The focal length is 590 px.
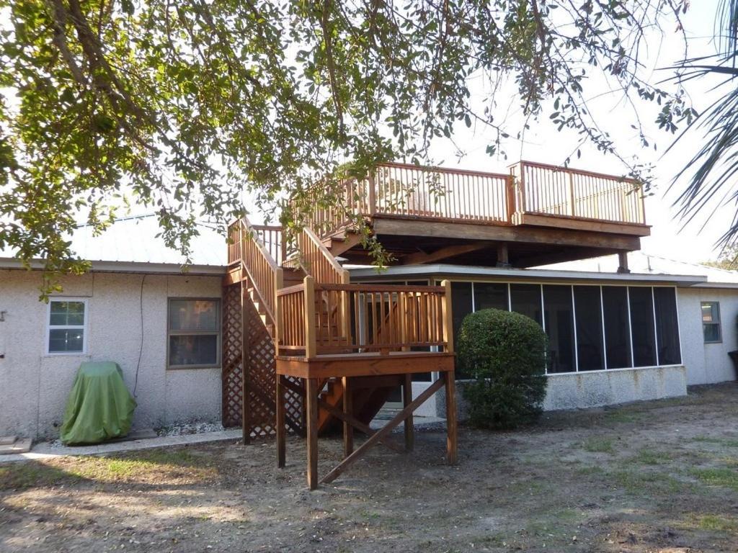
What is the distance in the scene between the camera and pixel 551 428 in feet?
33.8

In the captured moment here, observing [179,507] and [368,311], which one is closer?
[179,507]

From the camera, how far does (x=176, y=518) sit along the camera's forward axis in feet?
19.4

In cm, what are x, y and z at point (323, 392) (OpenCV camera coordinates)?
(-69, 175, 900)

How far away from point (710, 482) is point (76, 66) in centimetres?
790

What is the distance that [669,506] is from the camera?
5816 millimetres

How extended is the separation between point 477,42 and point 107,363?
25.4 feet

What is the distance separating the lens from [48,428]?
9820 millimetres

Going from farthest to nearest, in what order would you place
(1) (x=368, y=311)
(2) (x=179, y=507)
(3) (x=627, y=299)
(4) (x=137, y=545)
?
(3) (x=627, y=299) > (1) (x=368, y=311) > (2) (x=179, y=507) > (4) (x=137, y=545)

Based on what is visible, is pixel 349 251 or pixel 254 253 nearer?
pixel 254 253

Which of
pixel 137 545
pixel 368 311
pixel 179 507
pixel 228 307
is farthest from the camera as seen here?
pixel 228 307

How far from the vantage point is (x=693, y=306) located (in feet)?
55.6

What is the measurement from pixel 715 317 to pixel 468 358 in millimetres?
11054

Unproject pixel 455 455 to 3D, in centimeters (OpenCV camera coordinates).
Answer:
(114, 236, 784)

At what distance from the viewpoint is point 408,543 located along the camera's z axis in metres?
5.09

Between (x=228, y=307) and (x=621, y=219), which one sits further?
(x=621, y=219)

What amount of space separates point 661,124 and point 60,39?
18.3 feet

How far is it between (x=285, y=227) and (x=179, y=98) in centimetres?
209

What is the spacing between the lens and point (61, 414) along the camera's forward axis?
990 cm

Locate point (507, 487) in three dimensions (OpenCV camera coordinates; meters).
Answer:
(1.57, 2.40, 6.74)

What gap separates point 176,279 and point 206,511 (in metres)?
5.82

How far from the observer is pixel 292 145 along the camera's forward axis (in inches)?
295

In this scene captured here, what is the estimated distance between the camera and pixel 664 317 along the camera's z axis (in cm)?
1434
